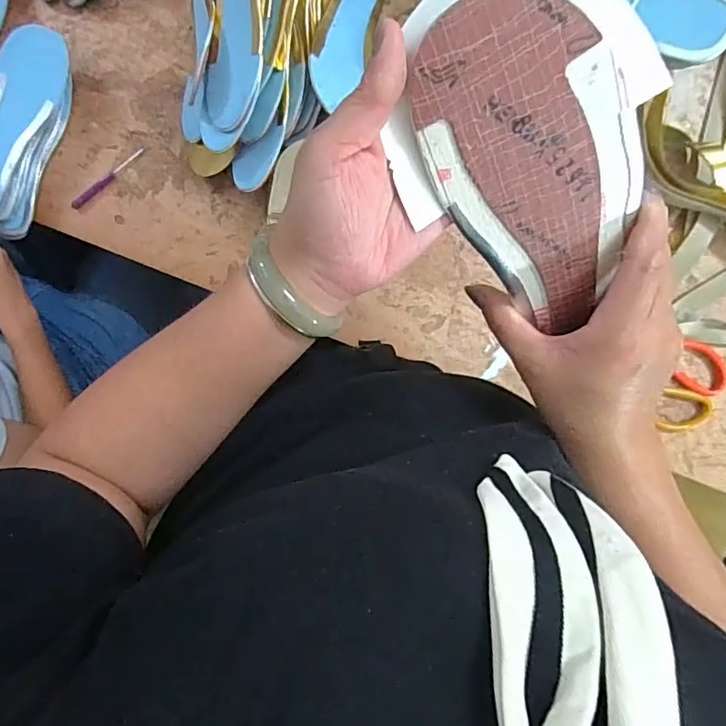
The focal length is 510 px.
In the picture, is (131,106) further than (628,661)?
Yes

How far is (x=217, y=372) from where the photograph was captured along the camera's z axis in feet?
0.946

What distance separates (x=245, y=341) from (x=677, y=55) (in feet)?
1.583

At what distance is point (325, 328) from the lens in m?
0.297

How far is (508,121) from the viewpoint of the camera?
0.783 feet

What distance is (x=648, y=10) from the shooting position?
1.640ft

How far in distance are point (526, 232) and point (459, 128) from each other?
6.7 cm

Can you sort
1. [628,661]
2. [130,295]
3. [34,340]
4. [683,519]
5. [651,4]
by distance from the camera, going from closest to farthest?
[628,661]
[683,519]
[651,4]
[34,340]
[130,295]

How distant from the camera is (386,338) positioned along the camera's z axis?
67.1cm

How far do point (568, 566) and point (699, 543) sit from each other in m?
0.194

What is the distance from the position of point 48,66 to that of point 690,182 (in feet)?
2.600

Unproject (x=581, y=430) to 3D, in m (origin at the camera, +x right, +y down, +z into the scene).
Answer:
(0.120, 0.037, 0.323)

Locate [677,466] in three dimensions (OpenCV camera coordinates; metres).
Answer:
(0.367, 0.121, 0.698)

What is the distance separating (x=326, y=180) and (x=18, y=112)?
61.1cm

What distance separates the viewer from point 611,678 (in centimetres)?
16.9

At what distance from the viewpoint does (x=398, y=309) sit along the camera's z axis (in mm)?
673

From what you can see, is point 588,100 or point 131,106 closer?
point 588,100

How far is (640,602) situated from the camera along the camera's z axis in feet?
0.613

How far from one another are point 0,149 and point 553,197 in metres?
0.684

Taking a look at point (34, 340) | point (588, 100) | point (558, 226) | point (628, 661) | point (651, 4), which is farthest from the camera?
point (34, 340)

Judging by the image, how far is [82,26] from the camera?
2.057 ft

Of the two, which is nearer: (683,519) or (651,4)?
(683,519)

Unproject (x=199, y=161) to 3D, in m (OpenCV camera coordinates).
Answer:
(-0.216, -0.262, 0.623)
